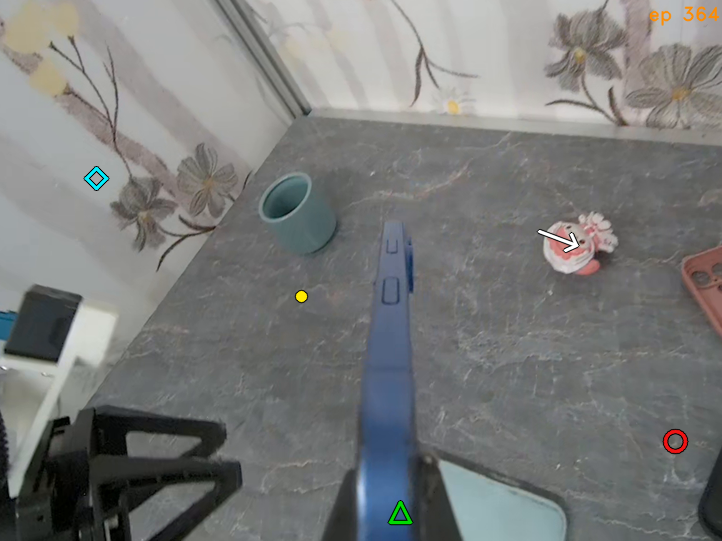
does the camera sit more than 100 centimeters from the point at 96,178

No.

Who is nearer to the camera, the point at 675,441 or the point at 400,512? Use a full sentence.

Between the point at 675,441 and the point at 400,512, the one closer to the camera is the point at 400,512.

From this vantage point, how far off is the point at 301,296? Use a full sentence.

The camera sees the point at 301,296 at a depth of 61 centimeters.

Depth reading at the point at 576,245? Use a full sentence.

Seen from the camera, the point at 576,245 lies at a depth of 43 centimeters.

